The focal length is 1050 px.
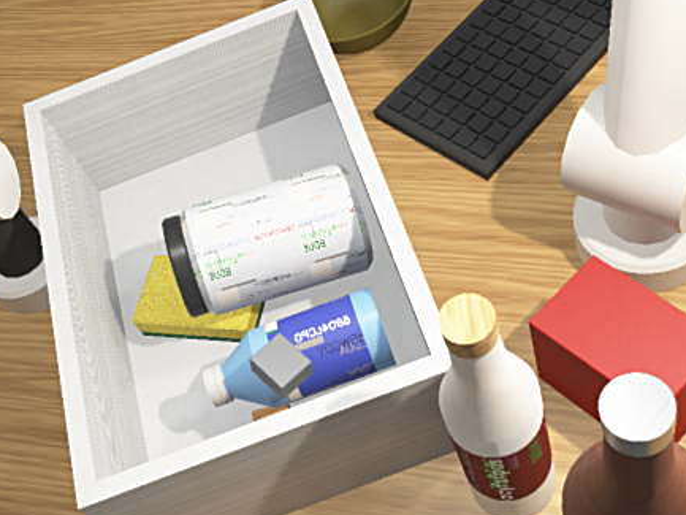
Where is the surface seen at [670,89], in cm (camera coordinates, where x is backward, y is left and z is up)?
(-65.4, -20.4, 10.5)

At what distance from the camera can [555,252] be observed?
82.6cm

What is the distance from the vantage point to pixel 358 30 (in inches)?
39.65

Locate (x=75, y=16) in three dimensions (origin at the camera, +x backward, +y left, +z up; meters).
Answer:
(-1.129, 0.289, 0.260)

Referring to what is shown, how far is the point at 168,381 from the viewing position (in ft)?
2.767

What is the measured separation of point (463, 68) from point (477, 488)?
0.402 metres

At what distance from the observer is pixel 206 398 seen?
0.826 metres

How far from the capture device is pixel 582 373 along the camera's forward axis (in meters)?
0.695

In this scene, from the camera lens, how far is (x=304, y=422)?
66.2 cm

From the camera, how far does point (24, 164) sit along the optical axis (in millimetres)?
1024

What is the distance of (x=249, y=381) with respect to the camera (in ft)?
2.442

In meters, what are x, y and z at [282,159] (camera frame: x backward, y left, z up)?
(-0.943, 0.054, 0.088)

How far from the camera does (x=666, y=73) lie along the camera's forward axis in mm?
645

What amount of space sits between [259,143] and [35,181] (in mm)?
214
